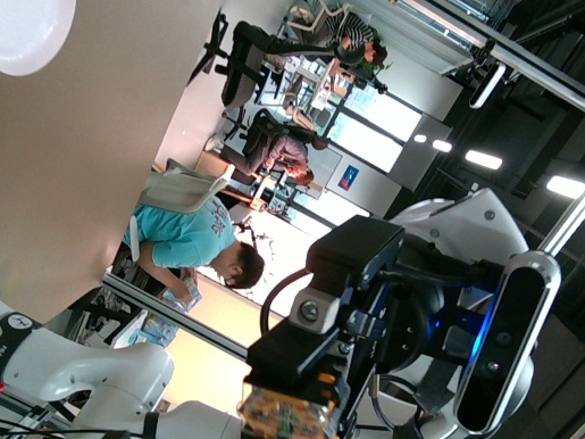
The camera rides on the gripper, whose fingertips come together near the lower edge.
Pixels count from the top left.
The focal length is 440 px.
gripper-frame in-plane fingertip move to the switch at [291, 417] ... right by 0.9cm, down by 4.5cm
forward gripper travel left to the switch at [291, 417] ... 11.7cm
